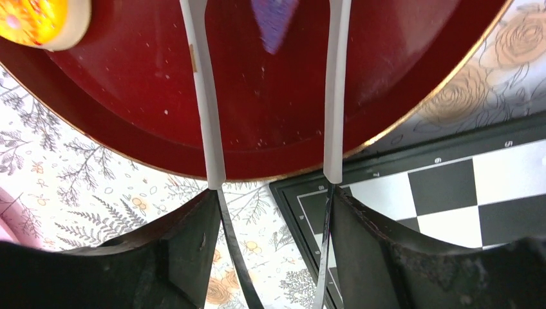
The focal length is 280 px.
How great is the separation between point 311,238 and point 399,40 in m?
0.142

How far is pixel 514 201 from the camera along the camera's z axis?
16.6cm

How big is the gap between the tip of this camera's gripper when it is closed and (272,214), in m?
0.084

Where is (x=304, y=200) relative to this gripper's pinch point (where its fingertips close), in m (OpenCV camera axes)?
(0.021, 0.011, 0.042)

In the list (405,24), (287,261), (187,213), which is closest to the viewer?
(187,213)

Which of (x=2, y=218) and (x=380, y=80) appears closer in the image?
(x=380, y=80)

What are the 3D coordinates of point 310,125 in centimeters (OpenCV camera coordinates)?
(2.2, -2.1, 18.1)

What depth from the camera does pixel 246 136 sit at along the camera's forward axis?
7.57 inches

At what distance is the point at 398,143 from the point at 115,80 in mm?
194

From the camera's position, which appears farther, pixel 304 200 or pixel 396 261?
pixel 304 200

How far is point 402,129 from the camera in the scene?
6.95 inches

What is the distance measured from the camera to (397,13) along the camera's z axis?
144 mm

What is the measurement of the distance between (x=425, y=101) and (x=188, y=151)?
0.501 ft

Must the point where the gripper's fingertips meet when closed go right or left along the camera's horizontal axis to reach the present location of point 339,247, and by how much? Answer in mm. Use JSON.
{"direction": "right", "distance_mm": 27}

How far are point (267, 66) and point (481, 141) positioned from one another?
128 millimetres

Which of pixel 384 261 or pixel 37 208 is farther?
pixel 37 208

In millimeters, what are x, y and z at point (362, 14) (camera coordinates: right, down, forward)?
(46, -76, 147)

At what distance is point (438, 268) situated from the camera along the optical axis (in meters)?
0.046

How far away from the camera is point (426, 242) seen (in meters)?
0.076

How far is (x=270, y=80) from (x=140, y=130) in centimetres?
10.4

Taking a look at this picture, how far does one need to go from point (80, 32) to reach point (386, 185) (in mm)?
208

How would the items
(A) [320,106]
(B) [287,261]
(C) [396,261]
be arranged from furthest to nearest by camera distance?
(B) [287,261] > (A) [320,106] > (C) [396,261]

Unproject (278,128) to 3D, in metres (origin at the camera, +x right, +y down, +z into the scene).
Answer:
(0.002, -0.019, 0.185)

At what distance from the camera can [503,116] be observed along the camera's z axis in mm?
163

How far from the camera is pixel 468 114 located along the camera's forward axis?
0.165 meters

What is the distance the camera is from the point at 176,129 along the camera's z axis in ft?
0.651

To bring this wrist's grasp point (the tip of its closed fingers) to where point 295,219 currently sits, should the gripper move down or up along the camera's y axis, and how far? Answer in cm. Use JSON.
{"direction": "down", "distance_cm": 2.6}
